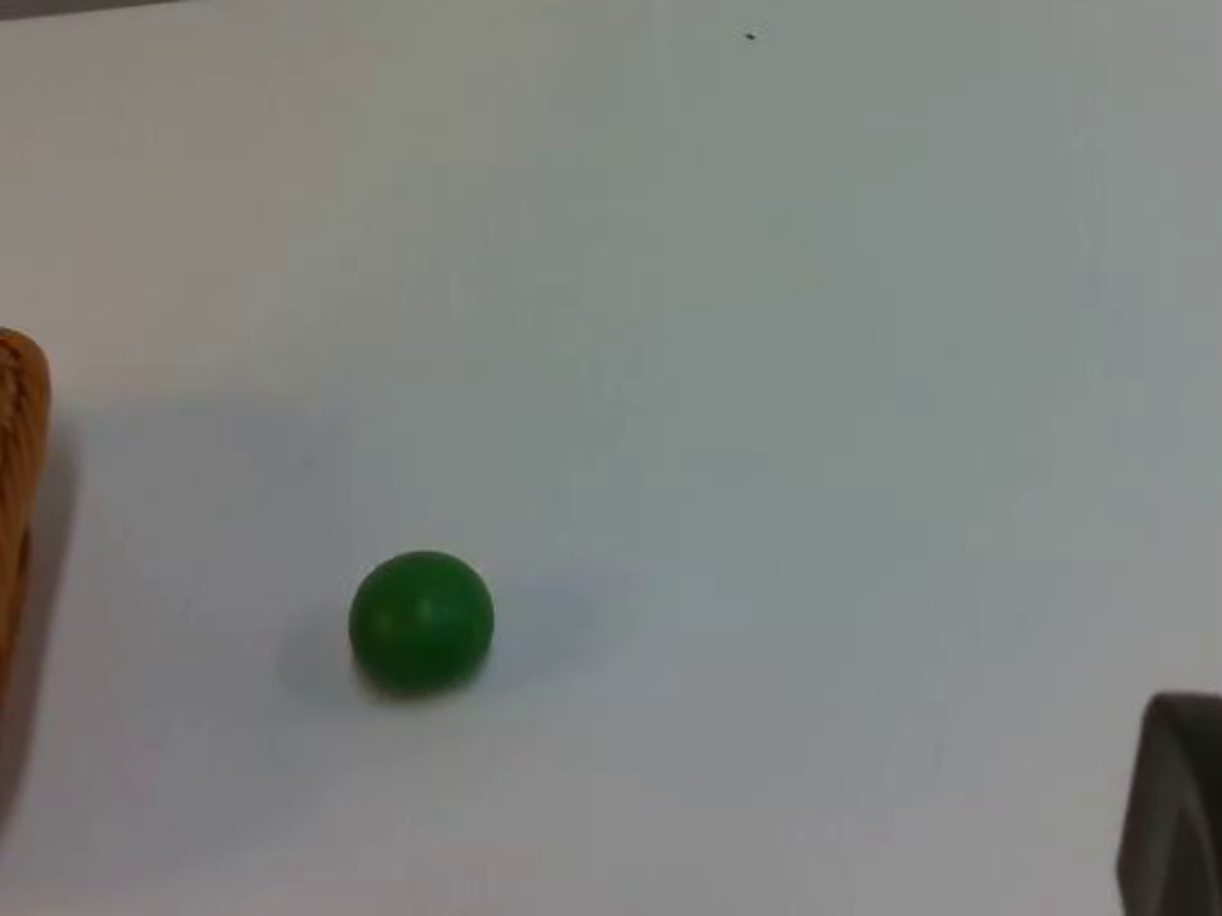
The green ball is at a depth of 0.420 m.
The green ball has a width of 0.044 m.
